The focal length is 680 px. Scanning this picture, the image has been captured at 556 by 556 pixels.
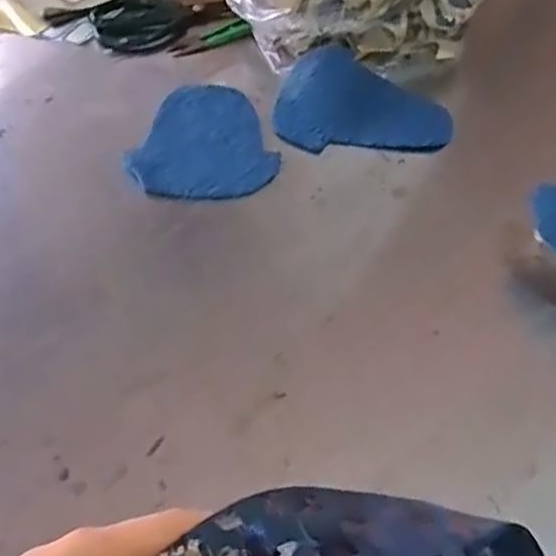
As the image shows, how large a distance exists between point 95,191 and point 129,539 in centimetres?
31.1

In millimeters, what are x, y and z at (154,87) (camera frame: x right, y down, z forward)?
(-124, -192, 664)

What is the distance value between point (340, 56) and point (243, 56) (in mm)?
118

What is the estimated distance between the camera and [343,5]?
2.091 ft

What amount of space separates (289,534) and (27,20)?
0.669m

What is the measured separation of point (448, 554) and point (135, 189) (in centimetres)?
35.3

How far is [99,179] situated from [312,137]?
189mm

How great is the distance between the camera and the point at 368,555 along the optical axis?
1.026ft

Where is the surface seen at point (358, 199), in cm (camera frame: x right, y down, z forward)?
(6.3, -6.4, 54.8)

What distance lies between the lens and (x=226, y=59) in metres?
0.707

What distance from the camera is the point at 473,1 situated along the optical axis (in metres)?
0.667

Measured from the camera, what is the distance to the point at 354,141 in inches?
23.32

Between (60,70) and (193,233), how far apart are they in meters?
0.310

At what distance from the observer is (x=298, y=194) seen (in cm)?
54.9

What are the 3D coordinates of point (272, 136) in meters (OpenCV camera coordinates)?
(-0.006, -0.126, 0.596)

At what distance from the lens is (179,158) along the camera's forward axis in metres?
0.572

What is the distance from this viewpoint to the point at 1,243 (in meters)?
0.499

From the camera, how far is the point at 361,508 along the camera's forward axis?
0.334 metres
